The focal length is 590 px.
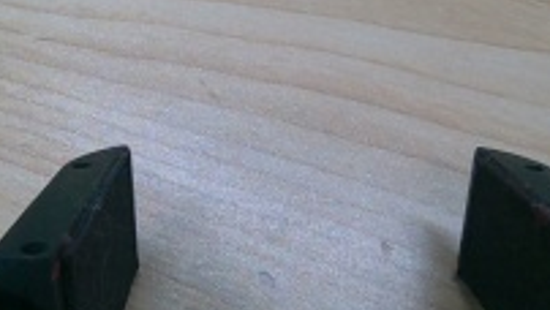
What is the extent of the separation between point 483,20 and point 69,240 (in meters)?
0.107

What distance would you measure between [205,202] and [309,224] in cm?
2.0

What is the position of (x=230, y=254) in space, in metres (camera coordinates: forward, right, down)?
(0.105, -0.008, 0.018)

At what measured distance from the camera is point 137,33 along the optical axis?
0.430 feet

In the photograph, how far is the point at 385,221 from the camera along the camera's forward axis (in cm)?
10.9

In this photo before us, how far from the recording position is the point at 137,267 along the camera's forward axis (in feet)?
0.335

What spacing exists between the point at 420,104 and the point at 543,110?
0.083ft

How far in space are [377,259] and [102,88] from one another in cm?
6.6

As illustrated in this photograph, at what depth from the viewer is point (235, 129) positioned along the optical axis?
0.119 m

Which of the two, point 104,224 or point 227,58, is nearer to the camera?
point 104,224

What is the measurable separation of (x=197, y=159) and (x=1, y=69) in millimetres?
49

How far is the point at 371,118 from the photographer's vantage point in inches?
4.77

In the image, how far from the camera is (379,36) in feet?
0.434

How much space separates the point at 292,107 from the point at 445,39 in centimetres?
3.9

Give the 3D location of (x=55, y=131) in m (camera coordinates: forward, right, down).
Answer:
(0.117, -0.044, -0.005)

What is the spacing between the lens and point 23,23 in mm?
132

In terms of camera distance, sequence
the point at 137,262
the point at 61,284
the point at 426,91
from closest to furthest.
the point at 61,284 < the point at 137,262 < the point at 426,91

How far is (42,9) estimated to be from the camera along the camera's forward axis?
0.134m

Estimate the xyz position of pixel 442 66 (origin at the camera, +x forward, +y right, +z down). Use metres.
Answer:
(0.129, 0.036, -0.019)

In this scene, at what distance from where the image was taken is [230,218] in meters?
0.109

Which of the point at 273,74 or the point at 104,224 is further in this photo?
the point at 273,74

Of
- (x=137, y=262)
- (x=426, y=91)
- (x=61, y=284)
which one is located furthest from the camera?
(x=426, y=91)

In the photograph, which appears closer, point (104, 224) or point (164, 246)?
point (104, 224)
